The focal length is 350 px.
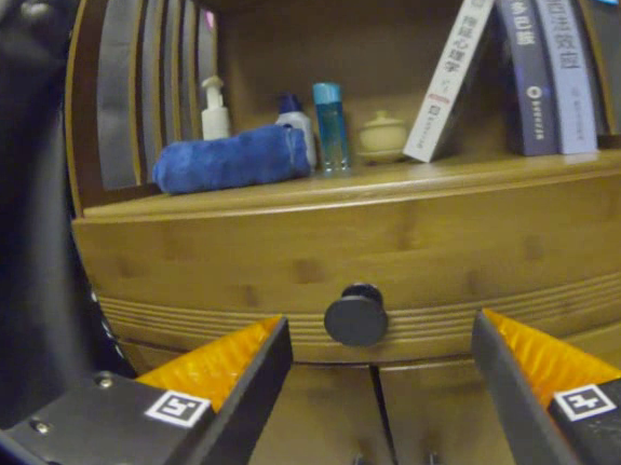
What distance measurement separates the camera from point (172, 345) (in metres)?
0.312

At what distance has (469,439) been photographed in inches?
10.81

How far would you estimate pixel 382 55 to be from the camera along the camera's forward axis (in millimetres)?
511

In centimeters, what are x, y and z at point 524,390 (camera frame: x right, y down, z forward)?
(5.7, 5.6, 7.9)

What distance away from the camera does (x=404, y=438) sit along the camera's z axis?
0.287 m

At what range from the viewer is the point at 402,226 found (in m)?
0.230

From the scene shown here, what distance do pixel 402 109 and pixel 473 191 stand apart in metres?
0.381

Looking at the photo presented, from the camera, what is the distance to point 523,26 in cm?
25.1

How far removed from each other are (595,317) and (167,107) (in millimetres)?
566

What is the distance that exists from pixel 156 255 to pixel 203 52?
0.458 metres

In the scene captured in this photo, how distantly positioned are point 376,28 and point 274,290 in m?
0.517

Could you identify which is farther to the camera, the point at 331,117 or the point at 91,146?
the point at 331,117

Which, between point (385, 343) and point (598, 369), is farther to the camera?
point (385, 343)

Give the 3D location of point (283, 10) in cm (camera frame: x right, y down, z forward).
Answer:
(-7.2, -45.2, 52.1)

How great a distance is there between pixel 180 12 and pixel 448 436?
0.722 meters

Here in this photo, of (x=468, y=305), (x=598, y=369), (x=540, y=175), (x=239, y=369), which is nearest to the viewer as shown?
(x=598, y=369)

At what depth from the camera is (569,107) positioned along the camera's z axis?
0.241 meters

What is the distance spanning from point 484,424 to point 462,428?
0.021 metres

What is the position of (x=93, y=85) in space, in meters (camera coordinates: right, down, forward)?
(-0.247, -0.163, 0.298)

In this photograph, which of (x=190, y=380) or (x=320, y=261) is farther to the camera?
(x=320, y=261)

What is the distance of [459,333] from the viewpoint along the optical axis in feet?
0.797

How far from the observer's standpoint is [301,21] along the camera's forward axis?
52.1cm

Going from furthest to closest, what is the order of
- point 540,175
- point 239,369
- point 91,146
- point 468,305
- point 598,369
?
point 91,146, point 468,305, point 540,175, point 239,369, point 598,369
